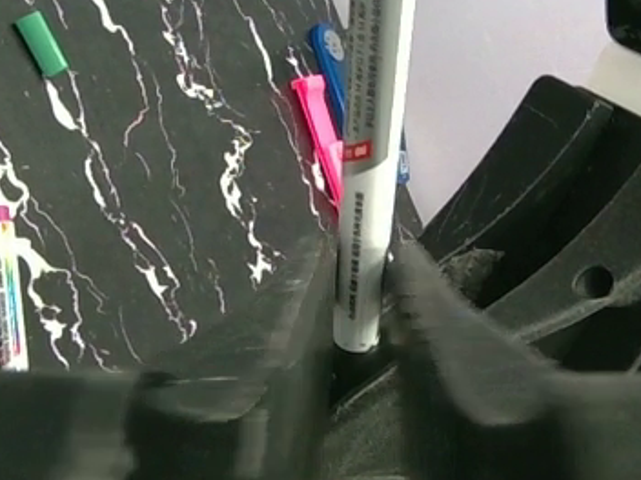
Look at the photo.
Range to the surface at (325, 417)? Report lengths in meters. 0.120
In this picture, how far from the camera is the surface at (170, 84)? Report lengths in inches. 16.9
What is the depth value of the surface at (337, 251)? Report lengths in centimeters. 13.9
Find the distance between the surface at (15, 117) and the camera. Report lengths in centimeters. 33.6
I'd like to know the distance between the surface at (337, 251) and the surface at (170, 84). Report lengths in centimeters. 32.1
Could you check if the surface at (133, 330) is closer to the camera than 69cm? yes
